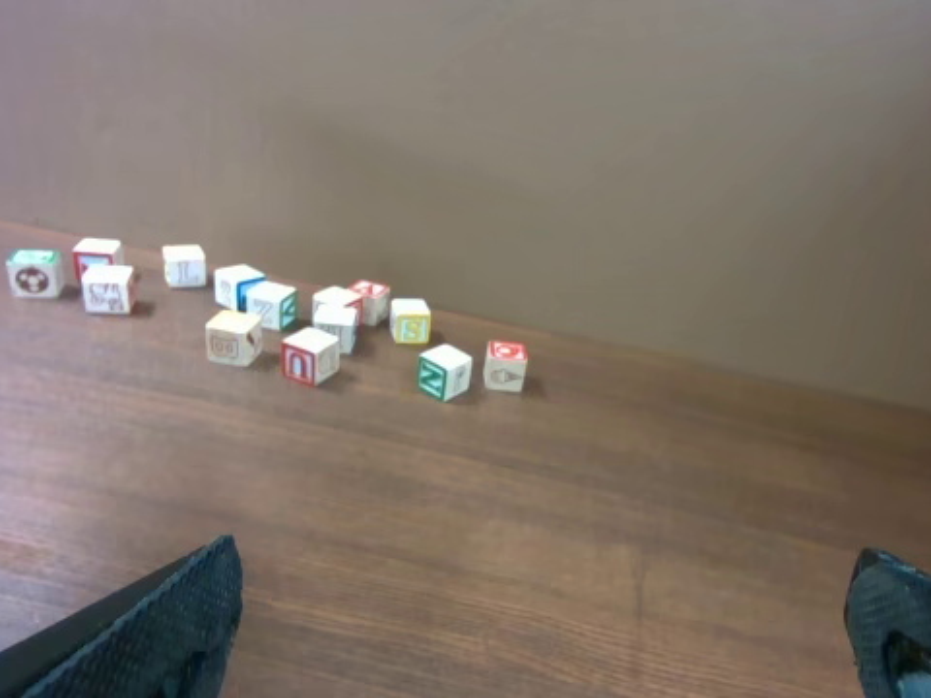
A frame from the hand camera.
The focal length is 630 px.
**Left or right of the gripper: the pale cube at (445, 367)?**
Left, that's it.

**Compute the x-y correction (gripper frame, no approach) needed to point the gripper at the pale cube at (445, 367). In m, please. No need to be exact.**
Move the gripper 0.08 m left and 0.14 m down.

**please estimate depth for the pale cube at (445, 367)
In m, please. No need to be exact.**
Around 0.47 m.

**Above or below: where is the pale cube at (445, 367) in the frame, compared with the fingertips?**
The pale cube at (445, 367) appears above the fingertips in the frame.

